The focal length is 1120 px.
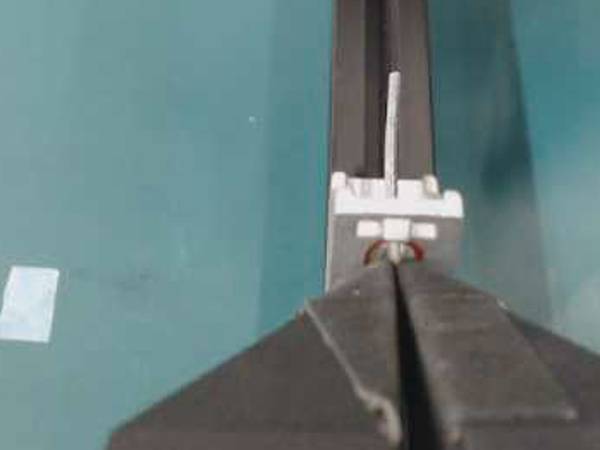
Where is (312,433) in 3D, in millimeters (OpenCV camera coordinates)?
(1, 15, 81)

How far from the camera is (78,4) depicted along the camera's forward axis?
0.286 m

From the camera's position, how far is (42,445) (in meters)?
0.210

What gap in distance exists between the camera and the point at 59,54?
0.900 feet

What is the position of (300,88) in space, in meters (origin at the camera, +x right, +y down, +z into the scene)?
(0.000, -0.033, 0.269)

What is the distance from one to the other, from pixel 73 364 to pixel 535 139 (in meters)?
0.118

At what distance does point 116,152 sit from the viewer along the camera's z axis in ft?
0.838

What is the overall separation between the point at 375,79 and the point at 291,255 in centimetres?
4.2

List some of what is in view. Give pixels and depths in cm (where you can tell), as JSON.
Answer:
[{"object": "metal fitting", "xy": [392, 218], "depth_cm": 17.7}, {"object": "wire", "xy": [392, 133]}]

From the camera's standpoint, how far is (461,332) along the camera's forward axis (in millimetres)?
112

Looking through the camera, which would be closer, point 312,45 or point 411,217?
point 411,217

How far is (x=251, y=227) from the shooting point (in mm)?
243

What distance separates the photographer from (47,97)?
265 mm

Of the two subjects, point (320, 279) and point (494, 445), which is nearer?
point (494, 445)

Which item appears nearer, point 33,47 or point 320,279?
point 320,279

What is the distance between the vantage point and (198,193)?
0.814ft
